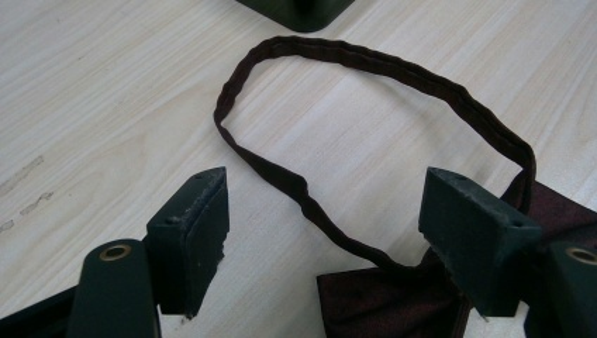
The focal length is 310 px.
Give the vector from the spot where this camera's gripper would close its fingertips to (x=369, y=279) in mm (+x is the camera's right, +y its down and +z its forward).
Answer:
(21, 40, 17)

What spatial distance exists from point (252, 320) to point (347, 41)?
0.551ft

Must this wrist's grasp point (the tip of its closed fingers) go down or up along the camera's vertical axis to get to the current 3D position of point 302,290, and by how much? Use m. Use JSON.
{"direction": "down", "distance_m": 0.046}

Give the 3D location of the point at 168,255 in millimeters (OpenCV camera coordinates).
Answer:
(-29, 19, 68)

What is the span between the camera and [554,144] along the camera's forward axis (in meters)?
0.153

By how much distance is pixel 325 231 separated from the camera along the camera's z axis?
0.469 ft

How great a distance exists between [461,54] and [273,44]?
11.4 centimetres

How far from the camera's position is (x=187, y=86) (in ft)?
0.627

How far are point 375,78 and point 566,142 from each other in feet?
0.336

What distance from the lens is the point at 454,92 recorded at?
16.8cm

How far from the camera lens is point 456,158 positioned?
0.509 feet

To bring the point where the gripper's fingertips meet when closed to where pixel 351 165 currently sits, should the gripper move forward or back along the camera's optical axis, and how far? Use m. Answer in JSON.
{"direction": "forward", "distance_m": 0.045}

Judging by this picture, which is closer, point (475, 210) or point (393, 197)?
point (475, 210)

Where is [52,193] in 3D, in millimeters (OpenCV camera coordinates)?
(-136, 13, 167)

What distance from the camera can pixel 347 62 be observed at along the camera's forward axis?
18.5 cm

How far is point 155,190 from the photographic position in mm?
162

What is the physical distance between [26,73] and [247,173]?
0.182 m

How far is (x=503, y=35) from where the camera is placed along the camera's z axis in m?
0.186

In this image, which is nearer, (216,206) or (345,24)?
(216,206)

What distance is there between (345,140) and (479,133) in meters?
0.070

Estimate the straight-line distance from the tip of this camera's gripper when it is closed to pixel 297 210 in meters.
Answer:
0.041

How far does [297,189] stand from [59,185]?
134mm

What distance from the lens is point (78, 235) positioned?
0.510ft

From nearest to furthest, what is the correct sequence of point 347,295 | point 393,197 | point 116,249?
point 116,249 < point 347,295 < point 393,197

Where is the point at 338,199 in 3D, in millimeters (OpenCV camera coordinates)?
(20, 15, 152)

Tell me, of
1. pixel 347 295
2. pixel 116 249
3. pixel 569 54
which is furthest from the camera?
pixel 569 54

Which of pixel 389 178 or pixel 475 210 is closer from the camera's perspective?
pixel 475 210
